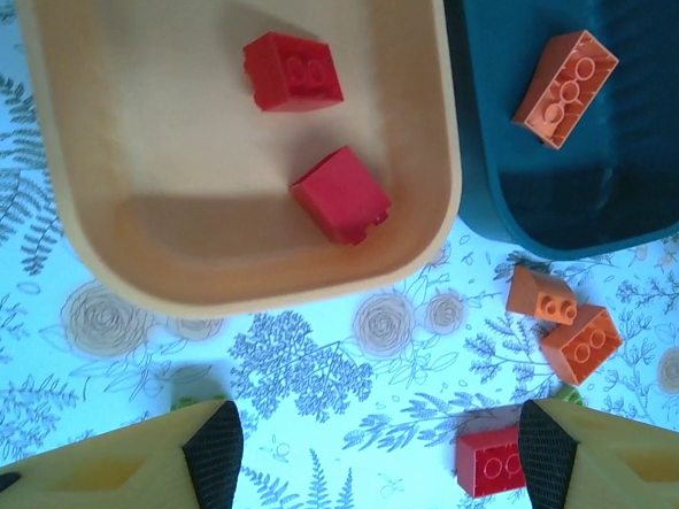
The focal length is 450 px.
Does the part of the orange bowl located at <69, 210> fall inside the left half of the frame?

yes

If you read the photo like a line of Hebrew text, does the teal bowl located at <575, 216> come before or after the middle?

before

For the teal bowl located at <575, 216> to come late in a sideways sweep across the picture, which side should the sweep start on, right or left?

left

